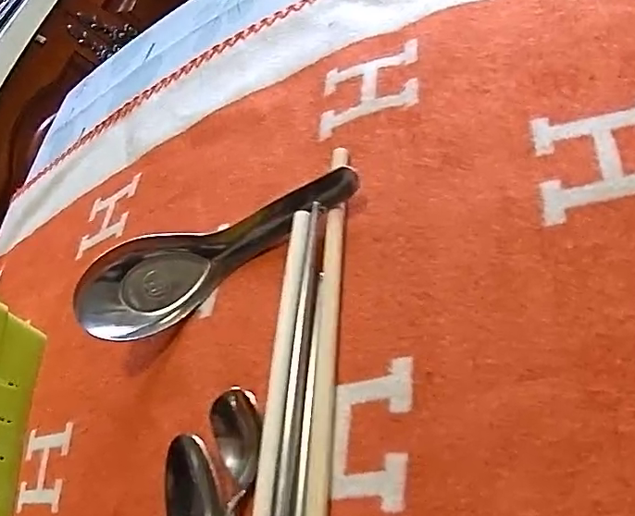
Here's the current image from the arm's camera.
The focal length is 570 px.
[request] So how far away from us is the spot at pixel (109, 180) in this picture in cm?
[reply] 34.6
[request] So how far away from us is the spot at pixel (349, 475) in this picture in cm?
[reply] 15.1
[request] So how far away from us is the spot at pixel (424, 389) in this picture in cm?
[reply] 15.2
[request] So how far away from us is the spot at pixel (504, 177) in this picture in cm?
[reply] 17.4
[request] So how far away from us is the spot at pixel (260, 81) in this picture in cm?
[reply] 29.3
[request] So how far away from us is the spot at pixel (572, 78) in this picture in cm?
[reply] 17.9
